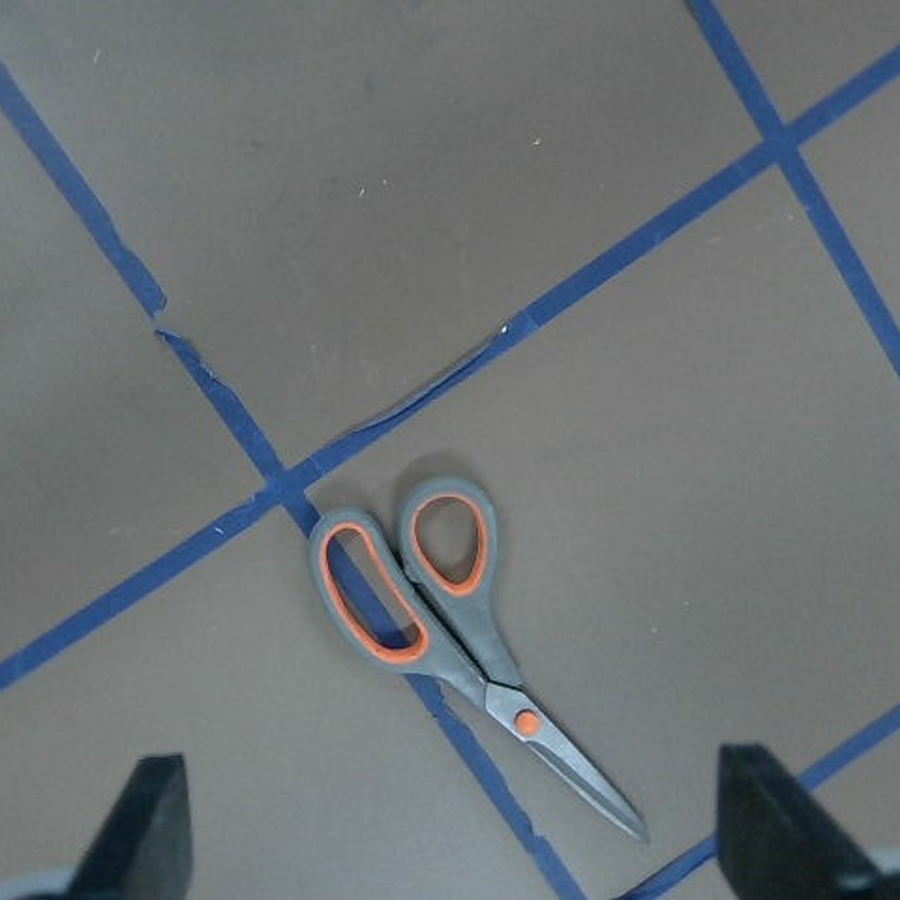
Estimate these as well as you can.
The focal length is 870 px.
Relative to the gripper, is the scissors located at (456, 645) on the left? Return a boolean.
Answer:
False
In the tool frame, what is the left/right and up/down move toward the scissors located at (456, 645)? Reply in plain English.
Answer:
The in-plane displacement from the gripper axis to the scissors located at (456, 645) amounts to 1.6 cm right and 4.0 cm down.
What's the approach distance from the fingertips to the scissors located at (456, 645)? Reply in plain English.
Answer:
Along the tool axis, the scissors located at (456, 645) sit beyond the tool tip by 18.8 cm.
